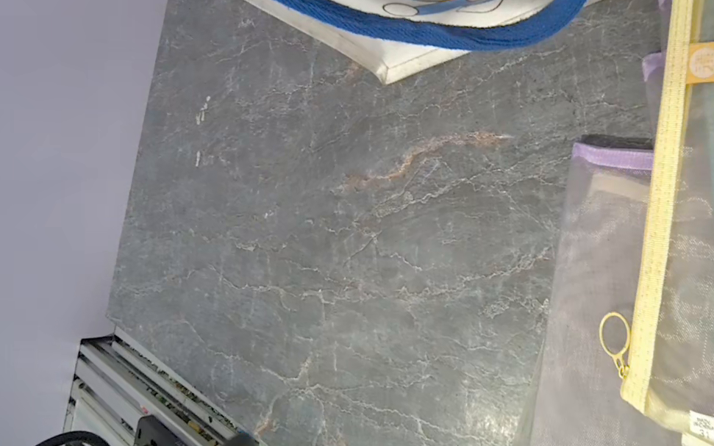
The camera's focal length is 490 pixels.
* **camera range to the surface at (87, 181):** 76.9 centimeters
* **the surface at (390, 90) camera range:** 42.5 centimeters
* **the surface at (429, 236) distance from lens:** 38.2 centimeters
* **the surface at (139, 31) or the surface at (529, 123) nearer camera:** the surface at (529, 123)
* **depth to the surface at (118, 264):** 78.1 centimeters
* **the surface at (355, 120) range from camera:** 45.3 centimeters
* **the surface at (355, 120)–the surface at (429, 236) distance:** 13.2 centimeters
